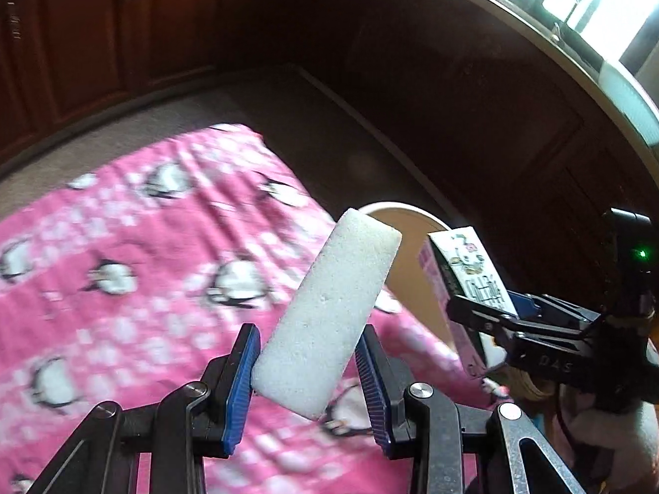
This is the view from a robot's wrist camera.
How far back from the lens is the pink penguin tablecloth near (112,283)?
(A) 22.7 cm
(B) 10.6 cm
(C) 4.9 cm
-> A
how wide would u say the white foam block near (328,309) is
(A) 5.8 cm
(B) 2.7 cm
(C) 26.1 cm
(D) 12.3 cm
-> B
closer to camera: the white foam block near (328,309) or the carton near (469,278)?
(A) the carton
(B) the white foam block
-> B
